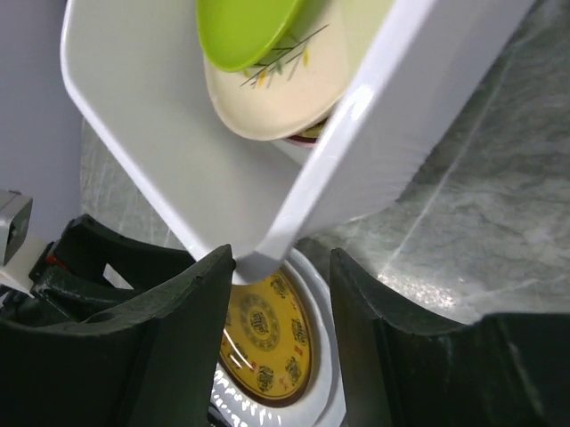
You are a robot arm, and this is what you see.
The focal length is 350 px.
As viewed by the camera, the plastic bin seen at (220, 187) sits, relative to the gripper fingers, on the left.
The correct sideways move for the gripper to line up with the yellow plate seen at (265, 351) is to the left.
